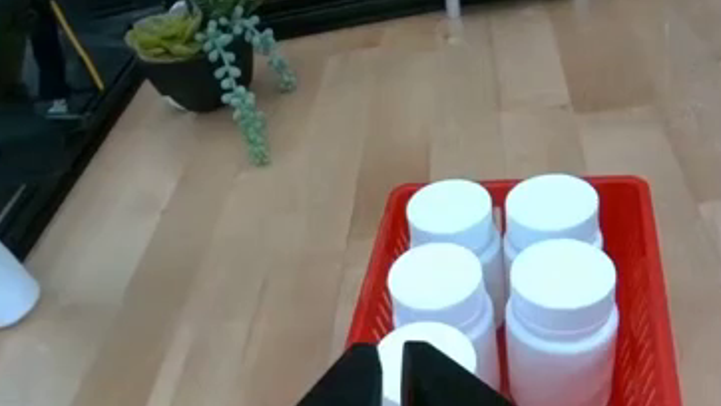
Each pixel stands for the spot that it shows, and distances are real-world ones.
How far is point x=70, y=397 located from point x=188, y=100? 28.5 cm.
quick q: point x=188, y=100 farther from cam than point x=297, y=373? Yes.
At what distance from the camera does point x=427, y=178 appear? 41.9 cm.
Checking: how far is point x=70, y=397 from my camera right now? 33.4 cm.
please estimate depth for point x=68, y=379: 34.4 cm.
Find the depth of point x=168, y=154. 51.9 cm.
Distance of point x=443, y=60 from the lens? 53.7 cm.
